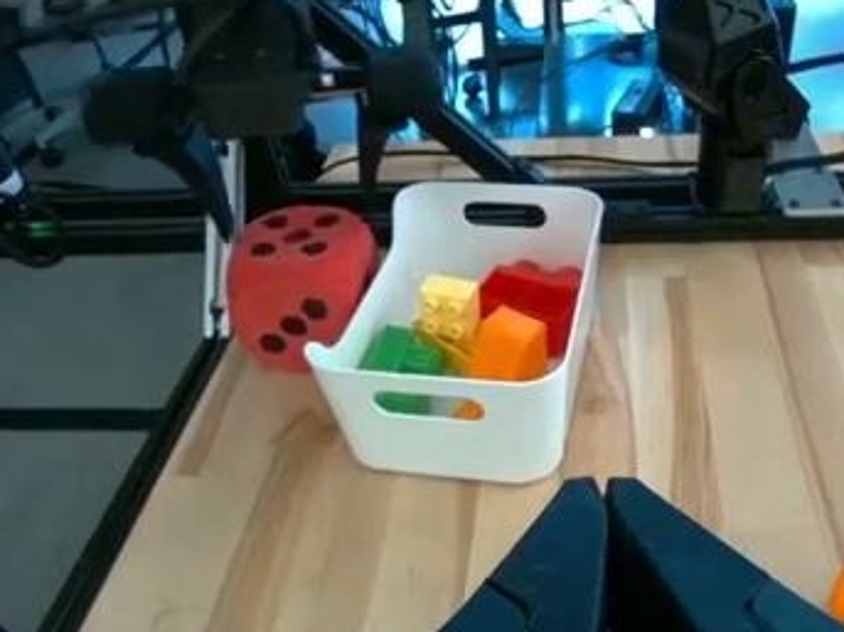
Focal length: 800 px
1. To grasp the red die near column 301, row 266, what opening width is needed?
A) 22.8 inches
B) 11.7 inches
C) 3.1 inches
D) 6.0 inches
C
